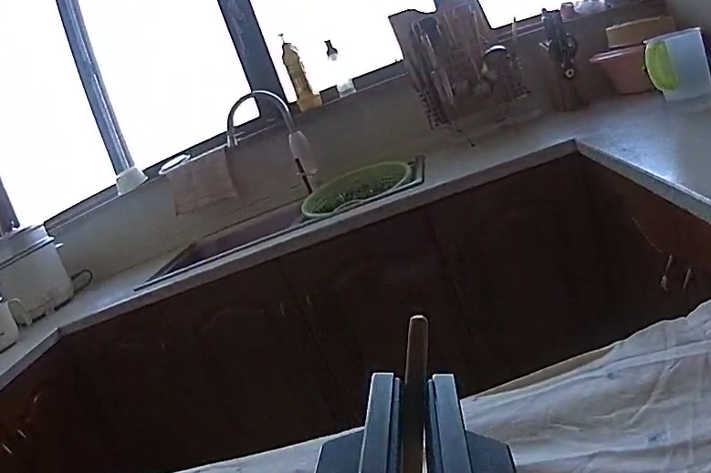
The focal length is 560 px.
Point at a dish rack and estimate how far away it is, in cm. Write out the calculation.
Location: (462, 62)
Edge pixels: (410, 77), (514, 42)
Apparent size = sqrt((514 - 410)**2 + (77 - 42)**2) = 110 px
Actual size ~ 30.3 cm
Depth = focal length * actual size / apparent size = 560 * 30.3 / 110 = 154.3 cm
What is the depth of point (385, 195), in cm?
128.5
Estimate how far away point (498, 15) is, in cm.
176.5
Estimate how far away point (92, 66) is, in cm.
186.1
